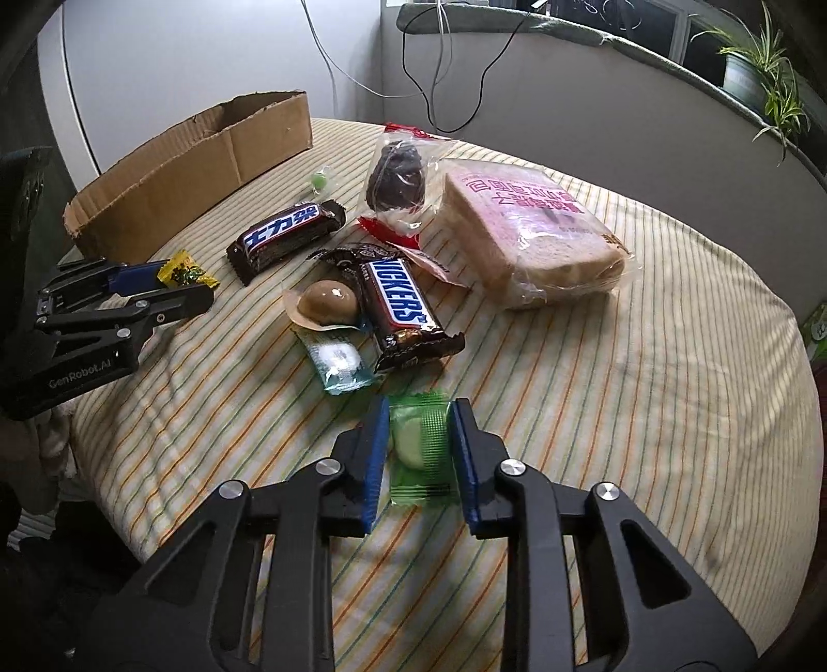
which direction does the cardboard box @ 179,173 need to be dragged to reach the packet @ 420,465, right or left?
Answer:
right
Does the brown round sweet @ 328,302 measure narrower than 54mm? Yes or no?
Answer:
yes
The cardboard box @ 179,173 is the goal; which way does the packet move relative to the camera: farther or closer?
Answer:
farther
In the photo, does the brown round sweet lie right or left of the cardboard box @ 179,173?
Answer:
right
Which way in the image, up or down, should the robot move the packet to put it at the cardboard box @ 179,173?
Answer:
up
